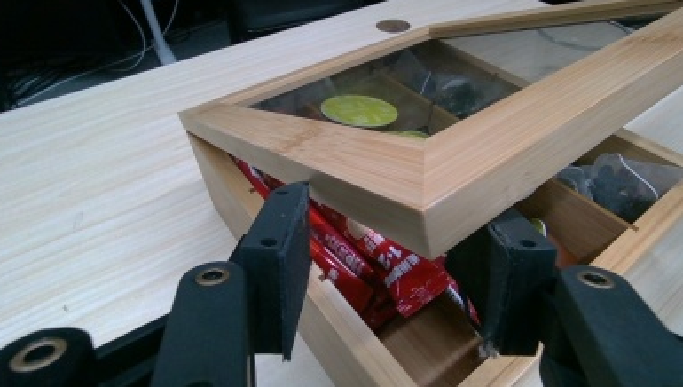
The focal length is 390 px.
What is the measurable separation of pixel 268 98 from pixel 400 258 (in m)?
0.158

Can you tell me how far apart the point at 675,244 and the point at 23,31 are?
2144 millimetres

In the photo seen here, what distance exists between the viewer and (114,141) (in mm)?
374

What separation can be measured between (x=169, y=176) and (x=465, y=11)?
496 mm

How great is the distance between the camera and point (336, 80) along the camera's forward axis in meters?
0.294

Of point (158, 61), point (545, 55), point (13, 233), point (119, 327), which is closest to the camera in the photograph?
point (545, 55)

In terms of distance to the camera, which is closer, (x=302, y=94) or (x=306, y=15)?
(x=302, y=94)

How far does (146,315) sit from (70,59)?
7.046ft

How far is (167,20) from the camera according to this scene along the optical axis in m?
1.976

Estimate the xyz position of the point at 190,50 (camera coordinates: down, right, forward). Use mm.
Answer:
(-727, -766, 1972)

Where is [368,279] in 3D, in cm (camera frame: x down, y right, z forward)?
(4.0, 1.3, 18.1)

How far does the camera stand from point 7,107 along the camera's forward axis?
145.8cm

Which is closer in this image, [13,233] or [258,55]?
[13,233]

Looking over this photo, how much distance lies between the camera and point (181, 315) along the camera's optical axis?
0.198 ft

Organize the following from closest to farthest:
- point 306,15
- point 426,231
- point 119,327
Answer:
1. point 426,231
2. point 119,327
3. point 306,15

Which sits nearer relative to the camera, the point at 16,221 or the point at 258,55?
the point at 16,221

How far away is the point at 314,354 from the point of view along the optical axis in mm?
217

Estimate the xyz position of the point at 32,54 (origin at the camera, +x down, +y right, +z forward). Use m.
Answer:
(-0.597, -1.321, 1.669)

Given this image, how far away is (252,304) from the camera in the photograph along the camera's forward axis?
7.4cm

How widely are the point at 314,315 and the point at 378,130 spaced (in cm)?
12.1

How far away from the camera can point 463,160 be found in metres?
0.086

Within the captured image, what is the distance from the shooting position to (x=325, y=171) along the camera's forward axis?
0.326 ft
